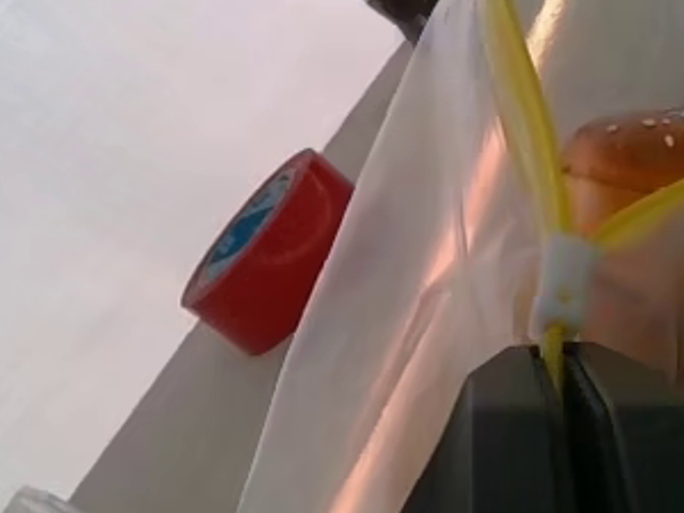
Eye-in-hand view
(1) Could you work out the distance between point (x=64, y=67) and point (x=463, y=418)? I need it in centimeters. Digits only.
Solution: 85.1
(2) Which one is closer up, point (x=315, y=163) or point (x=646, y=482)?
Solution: point (x=646, y=482)
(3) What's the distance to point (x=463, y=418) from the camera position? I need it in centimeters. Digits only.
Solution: 7.6
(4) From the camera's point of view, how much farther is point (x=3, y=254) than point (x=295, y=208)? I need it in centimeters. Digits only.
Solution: 35.8
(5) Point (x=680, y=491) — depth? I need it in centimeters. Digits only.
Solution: 6.5
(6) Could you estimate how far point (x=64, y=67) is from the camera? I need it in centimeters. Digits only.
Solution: 86.5
